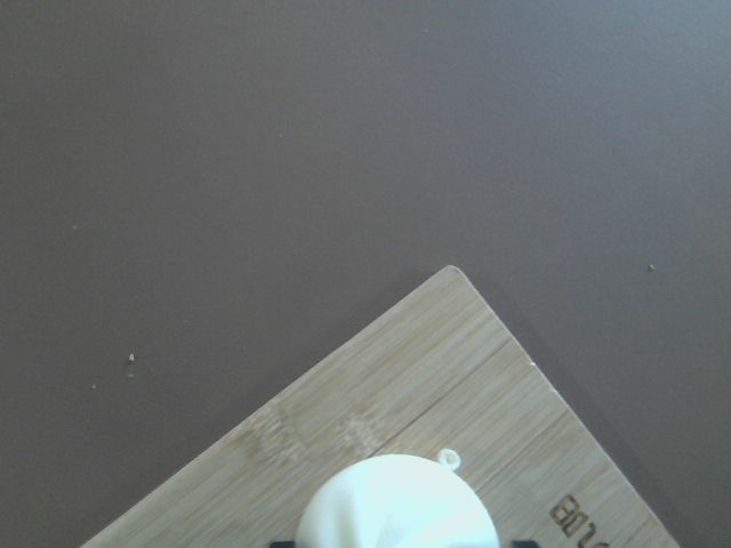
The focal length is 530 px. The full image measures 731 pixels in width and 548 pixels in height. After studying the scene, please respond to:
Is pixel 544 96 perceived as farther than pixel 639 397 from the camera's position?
Yes

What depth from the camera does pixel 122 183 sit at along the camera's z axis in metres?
0.197

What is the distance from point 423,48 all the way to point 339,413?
6.01 inches

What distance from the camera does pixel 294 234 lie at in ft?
0.660

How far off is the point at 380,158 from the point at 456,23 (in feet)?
0.234

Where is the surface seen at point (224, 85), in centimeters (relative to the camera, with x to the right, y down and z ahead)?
(-5.6, -7.6, 20.9)

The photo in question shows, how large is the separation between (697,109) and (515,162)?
9.1 cm

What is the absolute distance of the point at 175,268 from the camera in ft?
0.634

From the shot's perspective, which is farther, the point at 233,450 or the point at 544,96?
the point at 544,96

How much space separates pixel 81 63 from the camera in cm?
20.4

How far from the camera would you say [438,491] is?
0.154 meters

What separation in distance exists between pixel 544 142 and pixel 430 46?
0.063 metres

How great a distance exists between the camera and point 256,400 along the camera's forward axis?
7.38 inches

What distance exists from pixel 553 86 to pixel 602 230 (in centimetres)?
6.5

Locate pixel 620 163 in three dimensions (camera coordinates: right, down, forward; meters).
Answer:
(0.107, -0.048, 0.224)

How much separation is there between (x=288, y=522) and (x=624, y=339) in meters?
0.143

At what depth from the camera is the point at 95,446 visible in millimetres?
178

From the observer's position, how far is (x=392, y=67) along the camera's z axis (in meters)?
0.220

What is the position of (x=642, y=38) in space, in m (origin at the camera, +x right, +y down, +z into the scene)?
(0.124, -0.107, 0.238)

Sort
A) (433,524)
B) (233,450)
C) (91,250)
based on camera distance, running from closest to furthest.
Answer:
(433,524)
(233,450)
(91,250)

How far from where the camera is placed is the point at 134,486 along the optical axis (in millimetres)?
177

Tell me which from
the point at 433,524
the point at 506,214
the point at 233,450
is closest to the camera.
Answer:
the point at 433,524

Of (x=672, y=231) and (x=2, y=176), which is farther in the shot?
(x=672, y=231)
